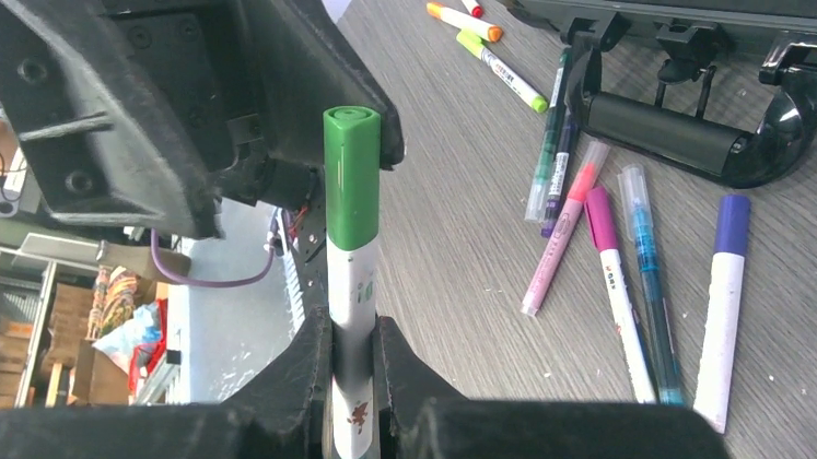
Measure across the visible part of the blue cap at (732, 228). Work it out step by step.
Physical size ≈ 2.9 cm
Opposite edges: (730, 252), (736, 195)
Size in the image = sqrt((736 - 730)^2 + (252 - 195)^2) = 57 px
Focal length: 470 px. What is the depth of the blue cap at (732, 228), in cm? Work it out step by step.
Distance = focal length * physical size / size in the image = 470 * 2.9 / 57 = 23.9 cm
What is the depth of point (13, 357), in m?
3.451
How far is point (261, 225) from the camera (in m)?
0.718
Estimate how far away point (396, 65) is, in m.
0.526
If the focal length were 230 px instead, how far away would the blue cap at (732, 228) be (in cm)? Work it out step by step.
Distance = focal length * physical size / size in the image = 230 * 2.9 / 57 = 11.7 cm
